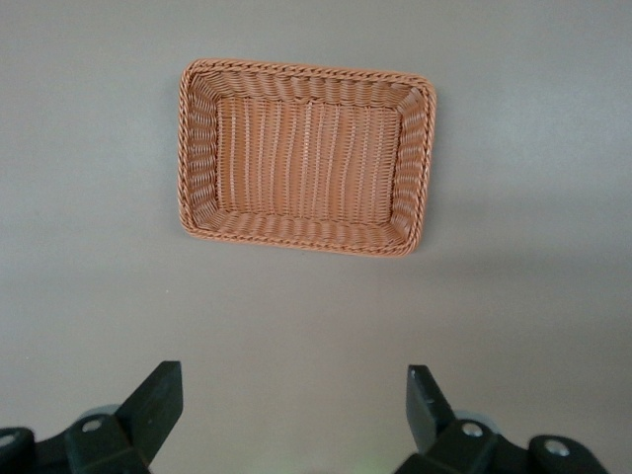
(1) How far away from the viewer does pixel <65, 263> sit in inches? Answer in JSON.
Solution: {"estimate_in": 25.0}
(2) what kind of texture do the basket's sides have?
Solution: They have a woven, wicker-like texture.
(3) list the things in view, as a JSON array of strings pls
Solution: ["woven basket", "grey surface", "left gripper finger", "right gripper finger"]
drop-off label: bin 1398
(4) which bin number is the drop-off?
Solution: Bin 1398
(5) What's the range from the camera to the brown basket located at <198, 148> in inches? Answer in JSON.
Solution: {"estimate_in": 21.8}
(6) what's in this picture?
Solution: An empty woven basket sits on a plain grey surface, with two black gripper fingers showing at the bottom edge.
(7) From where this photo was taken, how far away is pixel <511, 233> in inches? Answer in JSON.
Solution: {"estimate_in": 23.0}
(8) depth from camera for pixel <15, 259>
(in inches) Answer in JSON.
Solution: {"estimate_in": 25.1}
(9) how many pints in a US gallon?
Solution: 8 pints
